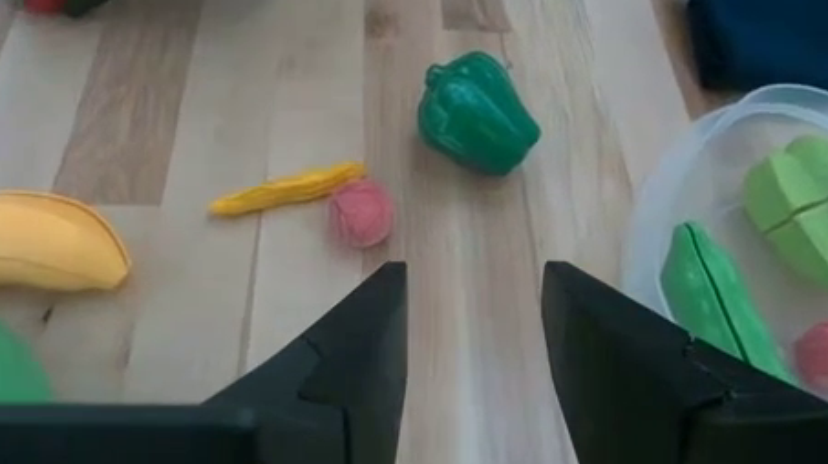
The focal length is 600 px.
- In the camera's view, which way would the green pod at (704, 289) need to slide to line up with the banana at (10, 236): right or left?
- left
- Which direction, as seen by the camera, would carry the pepper at (477, 125) toward the banana at (10, 236) rather than away from it: left or right?
- left
- Is the claim 'the green pod at (704, 289) is not on the right side of the photo' correct?
- no
- If someone viewed this photo upside down, would the banana at (10, 236) look lower than the pepper at (477, 125) to them?
- no
